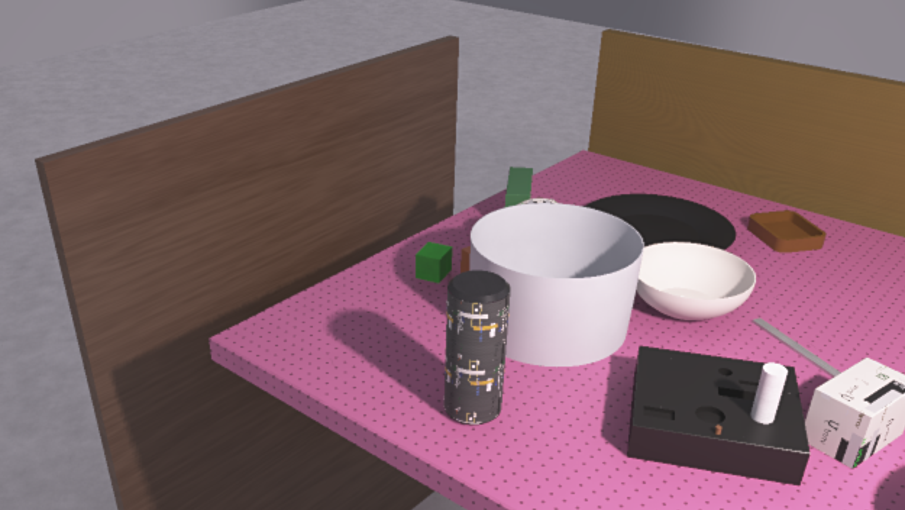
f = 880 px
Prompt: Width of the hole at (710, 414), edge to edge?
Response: 2.5 centimetres.

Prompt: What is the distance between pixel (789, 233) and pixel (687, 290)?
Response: 22.2 centimetres.

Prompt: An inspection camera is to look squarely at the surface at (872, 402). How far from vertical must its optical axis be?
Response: 0 degrees.

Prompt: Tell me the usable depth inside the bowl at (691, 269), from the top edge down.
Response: 4.2 centimetres.

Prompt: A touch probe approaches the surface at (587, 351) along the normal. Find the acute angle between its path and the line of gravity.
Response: 87 degrees.

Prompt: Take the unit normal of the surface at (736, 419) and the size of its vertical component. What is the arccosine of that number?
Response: 0 degrees.

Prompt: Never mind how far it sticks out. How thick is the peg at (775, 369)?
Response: 1.9 centimetres.

